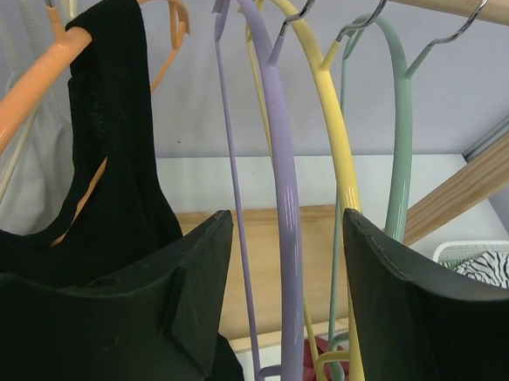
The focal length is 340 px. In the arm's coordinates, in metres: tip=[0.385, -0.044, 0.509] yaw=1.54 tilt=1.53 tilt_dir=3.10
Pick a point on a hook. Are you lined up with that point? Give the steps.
Hook: at (51, 3)
Spot straight below the gripper: (195, 368)
Offset right in the image: about -0.115 m
Offset up in the image: about 0.070 m
Image right, in the arm's axes = (cos(yaw), sin(yaw)) = (cos(1.54), sin(1.54)) = (0.031, 1.000)
Image up, in the arm's axes = (-sin(yaw), cos(yaw)) = (-1.000, 0.031)
Move = offset right * image right + offset up * image up = -0.115 * (0.031, 1.000) + 0.070 * (-1.000, 0.031) = (-0.074, -0.113) m
Goal = tip + move = (0.385, -0.044) + (-0.074, -0.113) = (0.311, -0.157) m
Distance to move = sqrt((-0.074)^2 + (-0.113)^2) = 0.135 m
Lined up (within 0.02 m)? 0.135 >= 0.02, so no
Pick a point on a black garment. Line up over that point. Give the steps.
Black garment: at (127, 220)
Spot straight below the gripper: (195, 368)
Offset right in the image: about -0.092 m
Offset up in the image: about 0.058 m
Image right, in the arm's axes = (cos(yaw), sin(yaw)) = (cos(1.54), sin(1.54)) = (0.031, 1.000)
Image up, in the arm's axes = (-sin(yaw), cos(yaw)) = (-1.000, 0.031)
Move = offset right * image right + offset up * image up = -0.092 * (0.031, 1.000) + 0.058 * (-1.000, 0.031) = (-0.061, -0.090) m
Goal = tip + move = (0.385, -0.044) + (-0.061, -0.090) = (0.324, -0.134) m
Distance to move = sqrt((-0.061)^2 + (-0.090)^2) = 0.109 m
Lined up before moving (within 0.02 m)? 0.109 >= 0.02, so no
